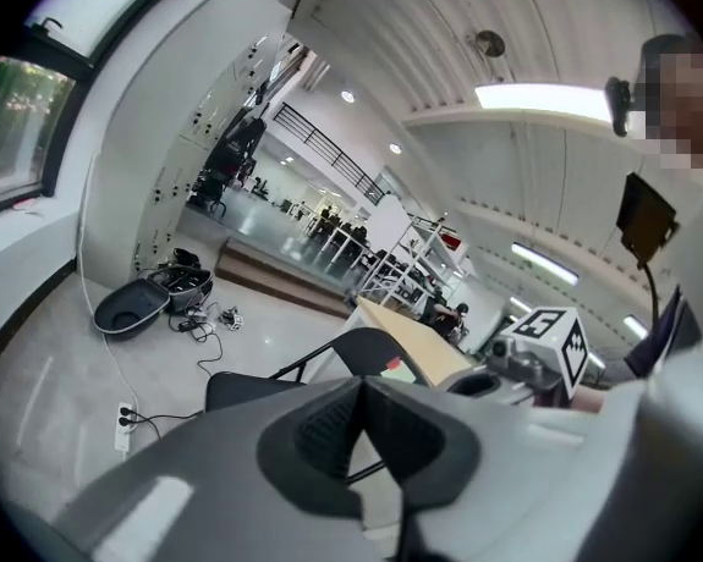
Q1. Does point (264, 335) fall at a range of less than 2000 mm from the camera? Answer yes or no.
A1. yes

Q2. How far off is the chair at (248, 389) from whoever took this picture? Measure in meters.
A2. around 0.501 m

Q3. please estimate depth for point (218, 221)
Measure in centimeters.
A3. around 183.4 cm

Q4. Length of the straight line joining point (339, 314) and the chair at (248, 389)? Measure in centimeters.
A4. around 198.8 cm

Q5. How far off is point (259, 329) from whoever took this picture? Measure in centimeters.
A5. around 135.2 cm

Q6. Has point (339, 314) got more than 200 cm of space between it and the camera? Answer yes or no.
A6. yes

